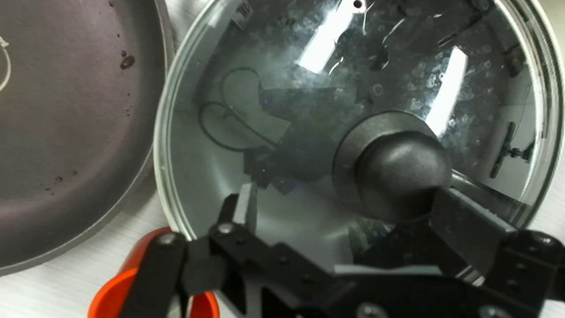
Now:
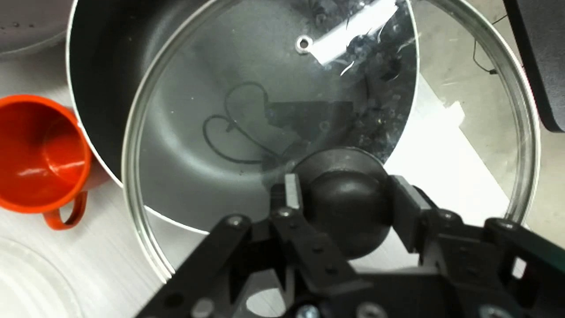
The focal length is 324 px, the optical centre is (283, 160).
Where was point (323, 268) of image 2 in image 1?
on the gripper
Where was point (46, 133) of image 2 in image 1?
hidden
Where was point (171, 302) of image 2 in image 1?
on the gripper
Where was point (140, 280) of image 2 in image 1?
out of view
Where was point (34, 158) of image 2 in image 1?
hidden
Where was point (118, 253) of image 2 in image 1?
out of view
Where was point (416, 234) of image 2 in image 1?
on the gripper
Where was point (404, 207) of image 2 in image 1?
on the gripper
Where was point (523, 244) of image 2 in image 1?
on the gripper
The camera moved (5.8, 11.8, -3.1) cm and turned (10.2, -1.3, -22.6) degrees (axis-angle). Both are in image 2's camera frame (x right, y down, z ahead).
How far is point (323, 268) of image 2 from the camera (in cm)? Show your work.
In image 1: it moves with the camera, so can't triangulate
Estimated depth: about 9.0 cm
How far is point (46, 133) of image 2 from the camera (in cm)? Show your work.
In image 1: hidden, so can't triangulate
Estimated depth: about 31.7 cm
